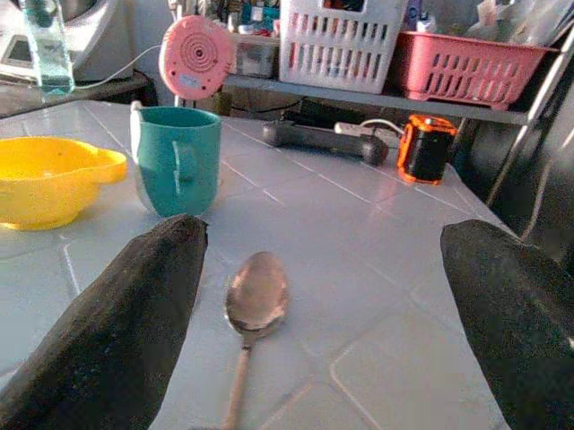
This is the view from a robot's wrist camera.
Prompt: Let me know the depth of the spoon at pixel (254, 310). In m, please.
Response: About 0.242 m

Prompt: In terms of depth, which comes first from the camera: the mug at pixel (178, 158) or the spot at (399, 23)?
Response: The mug at pixel (178, 158)

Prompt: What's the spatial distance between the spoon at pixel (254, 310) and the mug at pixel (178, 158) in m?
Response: About 0.147 m

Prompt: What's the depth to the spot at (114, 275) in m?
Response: About 0.068 m

